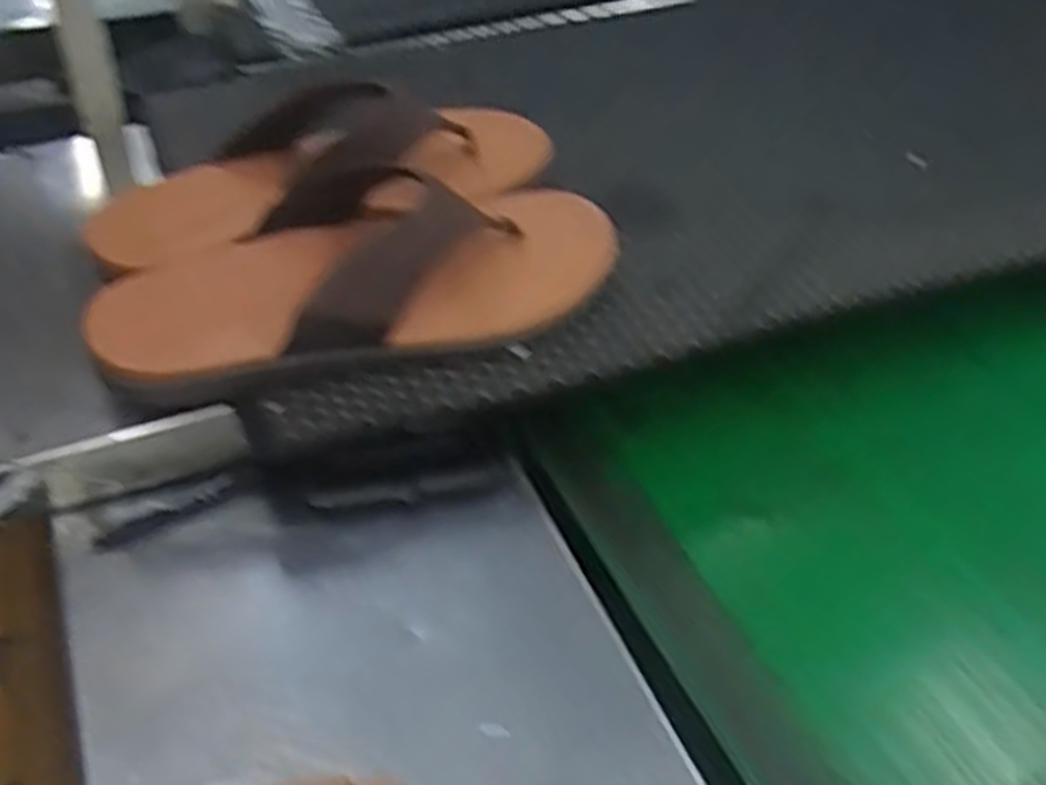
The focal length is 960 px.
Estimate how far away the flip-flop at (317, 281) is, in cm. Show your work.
Endpoints: (84, 333), (616, 232)
Physical size ≈ 28.5 cm
Size in pixels = √((616 - 84)² + (333 - 232)²) = 542 px
Distance = focal length · physical size / size in pixels = 960 · 28.5 / 542 = 50.5 cm
